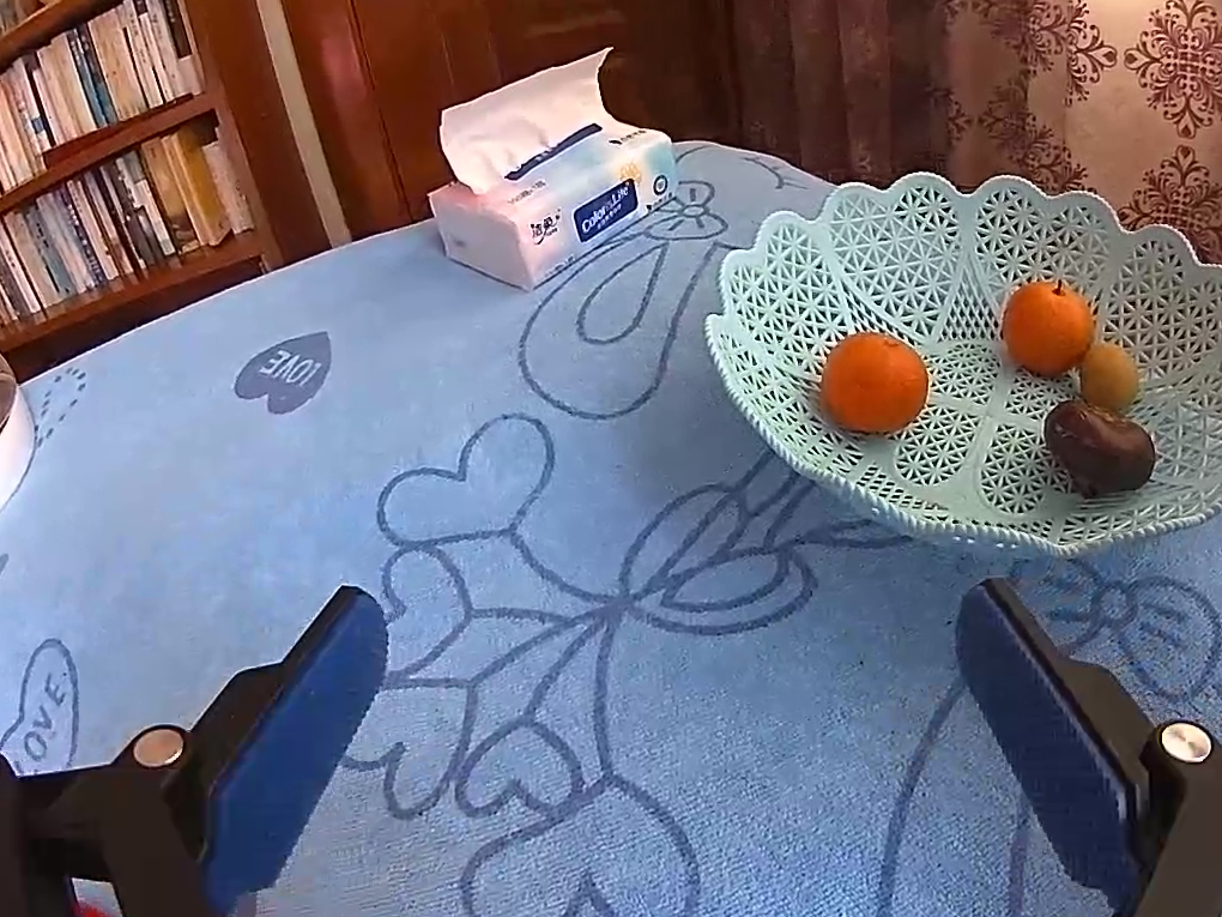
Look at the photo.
[request] Which way should I push the tissue pack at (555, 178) to get it farther from the dark brown fruit at (1107, 453): right or left, from the camera's view?
[reply] left
[request] Sweeping your eyes left to right across the picture, which one do you see second, the dark brown fruit at (1107, 453) or the tissue pack?
[reply] the dark brown fruit
[request] If objects were handed over in order from the top of the image to the bottom, which of the tissue pack or the orange fruit at (873, 384) would be handed over first?
[reply] the tissue pack
[request] Were the photo printed and hung upside down on a wall, which of the tissue pack or the dark brown fruit at (1107, 453) would be seen nearer the floor?
[reply] the tissue pack
[request] Which of the orange fruit at (873, 384) or the tissue pack would throw a shadow covering more area if both stood equally far from a single light?
[reply] the tissue pack
[request] Would the orange fruit at (873, 384) need a longer hook than the tissue pack to pull it in to the camera?
[reply] no
